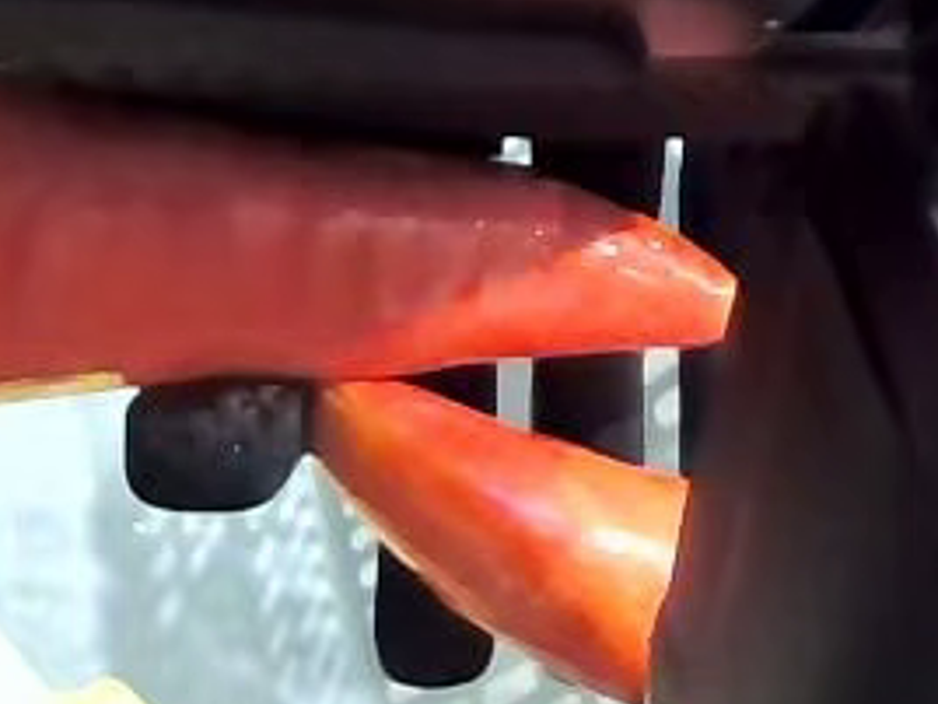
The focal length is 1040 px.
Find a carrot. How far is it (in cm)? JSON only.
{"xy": [544, 537], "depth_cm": 9.1}
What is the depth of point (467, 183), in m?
0.09
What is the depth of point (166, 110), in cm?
7.8
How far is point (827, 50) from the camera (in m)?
0.06
